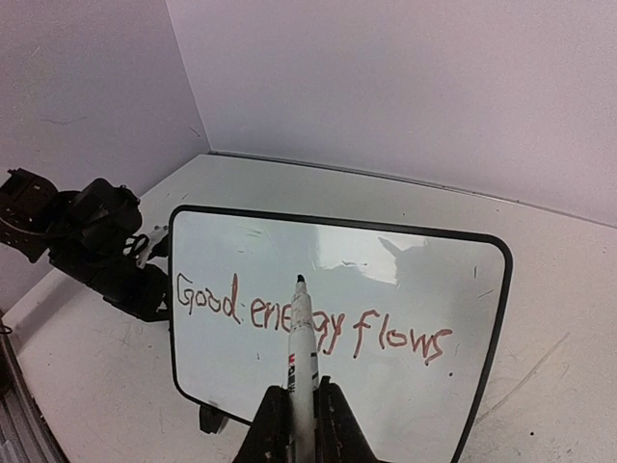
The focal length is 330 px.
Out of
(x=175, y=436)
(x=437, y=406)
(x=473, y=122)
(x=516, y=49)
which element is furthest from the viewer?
(x=473, y=122)

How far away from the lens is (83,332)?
1.499 ft

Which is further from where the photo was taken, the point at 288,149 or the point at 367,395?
the point at 288,149

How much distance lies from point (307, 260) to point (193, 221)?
0.362 feet

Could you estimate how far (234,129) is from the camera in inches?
35.23

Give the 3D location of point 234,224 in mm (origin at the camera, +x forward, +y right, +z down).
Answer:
(267, -55, -7)

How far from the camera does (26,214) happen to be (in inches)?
9.86

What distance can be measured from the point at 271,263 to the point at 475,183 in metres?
0.51

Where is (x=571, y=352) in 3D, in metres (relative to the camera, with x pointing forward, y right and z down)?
(0.289, 0.322, 0.142)

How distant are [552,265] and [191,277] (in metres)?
0.48

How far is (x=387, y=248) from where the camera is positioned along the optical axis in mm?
225

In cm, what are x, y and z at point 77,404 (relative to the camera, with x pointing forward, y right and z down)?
(34.9, -31.3, 23.9)

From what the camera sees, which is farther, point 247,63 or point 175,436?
point 247,63

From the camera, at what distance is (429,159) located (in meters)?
0.62

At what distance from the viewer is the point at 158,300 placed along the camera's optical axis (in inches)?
14.80

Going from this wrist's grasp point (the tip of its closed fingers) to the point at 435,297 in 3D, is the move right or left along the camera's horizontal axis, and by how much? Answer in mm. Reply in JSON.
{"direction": "right", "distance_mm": 91}

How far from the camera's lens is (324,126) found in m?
0.72

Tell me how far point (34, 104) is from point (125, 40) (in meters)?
0.28

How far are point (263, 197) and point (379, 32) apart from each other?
1.281 ft

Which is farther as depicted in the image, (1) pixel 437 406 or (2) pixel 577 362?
(2) pixel 577 362

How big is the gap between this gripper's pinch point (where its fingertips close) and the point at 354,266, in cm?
14.9

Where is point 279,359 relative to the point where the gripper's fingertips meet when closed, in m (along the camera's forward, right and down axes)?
(0.177, -0.022, 0.057)

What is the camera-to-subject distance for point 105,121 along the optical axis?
2.263ft

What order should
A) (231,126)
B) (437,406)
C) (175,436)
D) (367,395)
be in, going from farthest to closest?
(231,126)
(175,436)
(367,395)
(437,406)

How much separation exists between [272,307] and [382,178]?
0.45 m

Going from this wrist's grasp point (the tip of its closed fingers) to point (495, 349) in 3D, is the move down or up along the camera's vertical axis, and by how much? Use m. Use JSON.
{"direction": "down", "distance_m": 0.033}

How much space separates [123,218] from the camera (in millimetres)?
300
